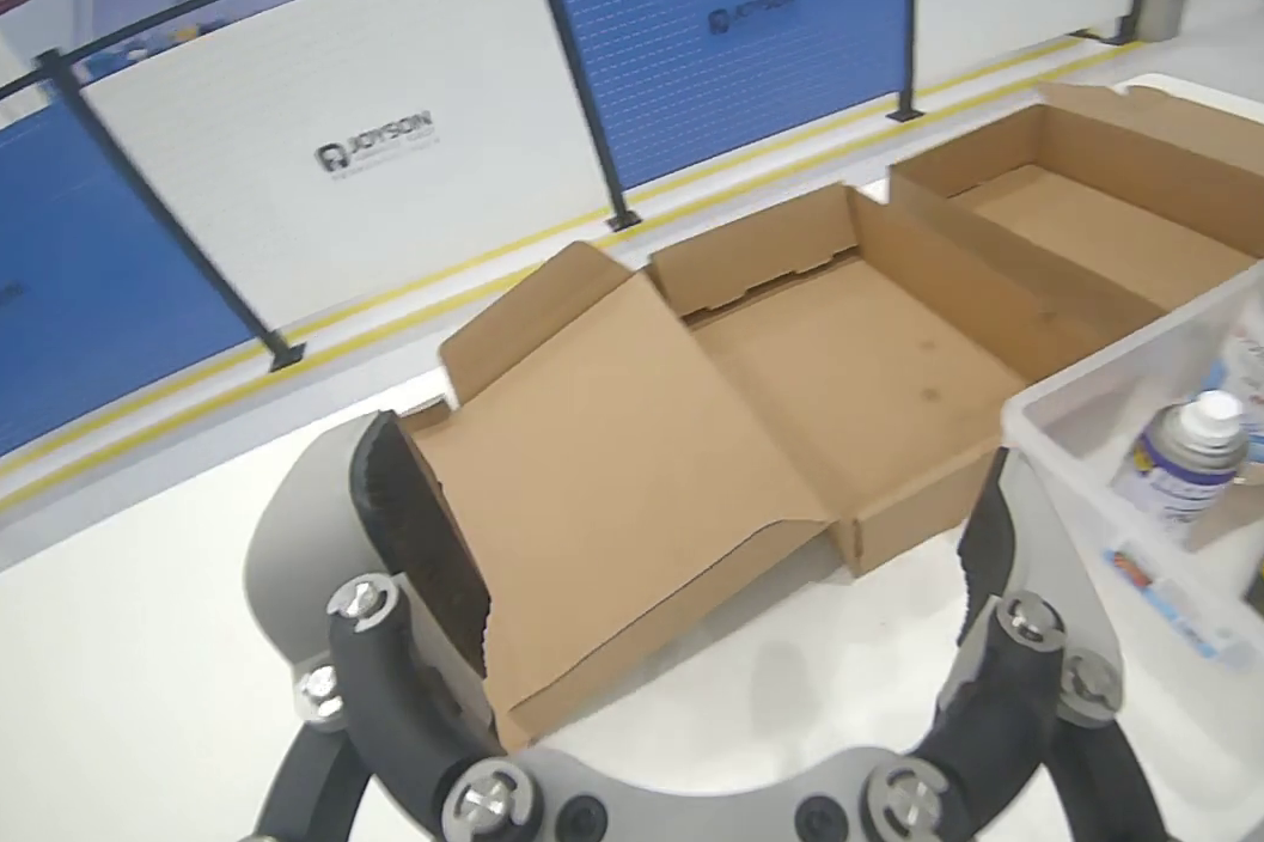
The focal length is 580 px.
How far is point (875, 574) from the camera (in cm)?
35.0
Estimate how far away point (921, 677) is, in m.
0.31
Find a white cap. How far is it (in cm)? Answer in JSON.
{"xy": [1215, 414], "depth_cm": 25.7}
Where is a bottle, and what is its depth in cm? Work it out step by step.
Pixel: (1188, 453)
Edge pixels: (1148, 423), (1228, 486)
Span in the image = sqrt((1228 - 1148)^2 + (486 - 423)^2) = 102 px
Real span: about 4.5 cm
Distance = focal length * real span / span in the image = 580 * 4.5 / 102 = 25.6 cm
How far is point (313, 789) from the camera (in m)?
0.07
